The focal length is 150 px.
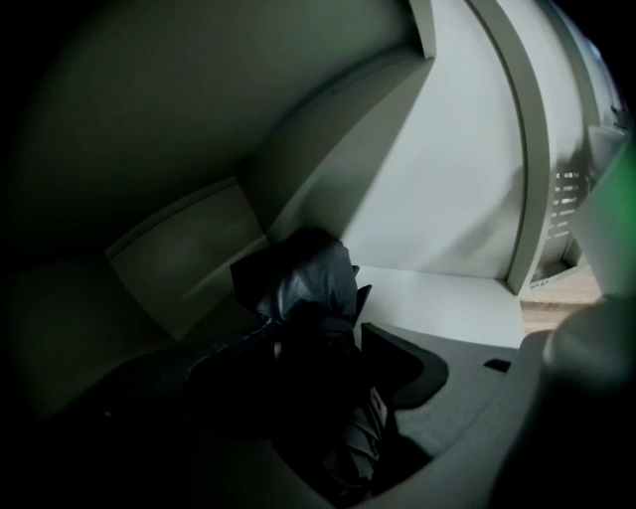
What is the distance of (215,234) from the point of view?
0.26m

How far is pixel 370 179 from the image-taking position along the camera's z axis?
13.1 centimetres

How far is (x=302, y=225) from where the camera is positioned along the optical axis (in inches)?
9.21

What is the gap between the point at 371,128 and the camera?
0.10 metres

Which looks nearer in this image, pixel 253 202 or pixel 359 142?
pixel 359 142

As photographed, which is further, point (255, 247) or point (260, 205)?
point (255, 247)

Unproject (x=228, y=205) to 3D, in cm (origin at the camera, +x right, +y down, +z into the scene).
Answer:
(-18.6, -9.9, 27.2)

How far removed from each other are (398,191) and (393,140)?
0.149ft

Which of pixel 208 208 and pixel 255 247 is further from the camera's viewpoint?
pixel 255 247

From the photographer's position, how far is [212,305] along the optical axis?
258 mm

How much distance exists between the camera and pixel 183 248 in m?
0.22

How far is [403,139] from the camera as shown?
0.305 feet

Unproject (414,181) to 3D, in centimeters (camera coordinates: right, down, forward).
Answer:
(8.4, -6.3, 11.0)

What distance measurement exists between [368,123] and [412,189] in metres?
0.07

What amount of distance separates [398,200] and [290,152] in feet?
0.46

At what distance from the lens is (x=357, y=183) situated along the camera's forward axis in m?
0.14

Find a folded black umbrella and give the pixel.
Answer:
(309, 283)

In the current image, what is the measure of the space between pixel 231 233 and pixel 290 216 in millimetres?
143
